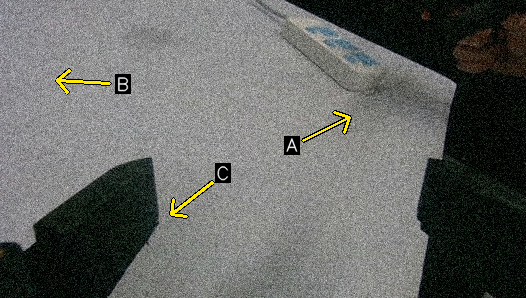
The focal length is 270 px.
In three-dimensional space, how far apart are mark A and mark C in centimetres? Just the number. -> 22.2
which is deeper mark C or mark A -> mark A
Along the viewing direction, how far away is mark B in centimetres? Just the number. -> 21.9
